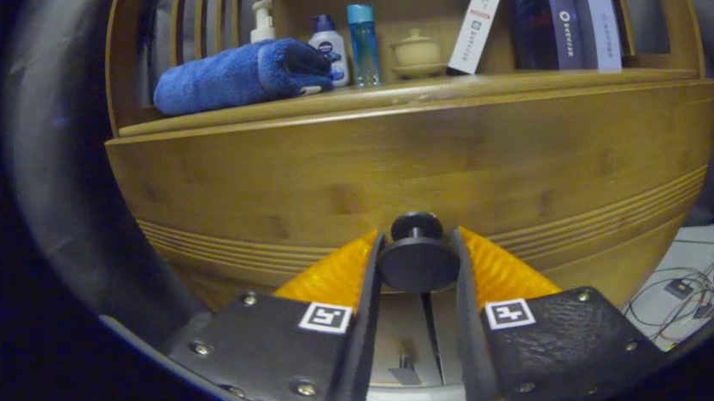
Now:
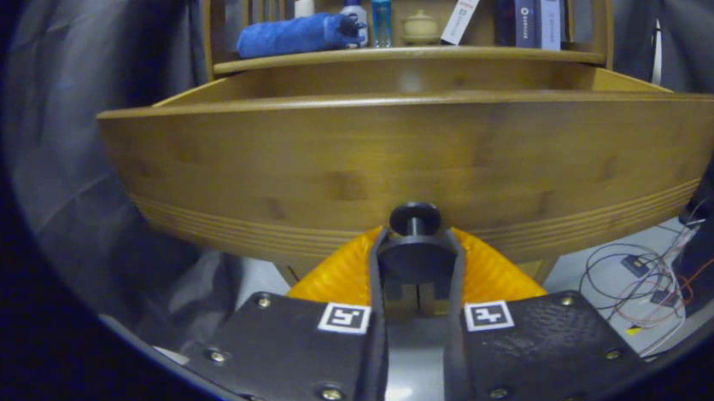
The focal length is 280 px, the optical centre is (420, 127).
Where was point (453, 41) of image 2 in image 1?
[467, 68]
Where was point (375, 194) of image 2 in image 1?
moved
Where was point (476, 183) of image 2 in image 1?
moved
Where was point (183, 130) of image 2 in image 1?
moved
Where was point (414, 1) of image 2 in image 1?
[409, 20]
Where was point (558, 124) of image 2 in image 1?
moved
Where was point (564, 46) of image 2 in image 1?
[626, 62]
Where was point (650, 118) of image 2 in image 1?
moved
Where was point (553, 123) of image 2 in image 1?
moved
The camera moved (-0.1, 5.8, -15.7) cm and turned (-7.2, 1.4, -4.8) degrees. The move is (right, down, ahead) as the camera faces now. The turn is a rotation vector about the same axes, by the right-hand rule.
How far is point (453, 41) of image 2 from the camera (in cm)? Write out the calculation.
Same point in image 1: (467, 68)
Lens distortion: too large to triangulate
Depth ≈ 47.1 cm
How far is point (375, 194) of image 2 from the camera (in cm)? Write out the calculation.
Same point in image 1: it moved, so can't triangulate
Depth ≈ 14.5 cm
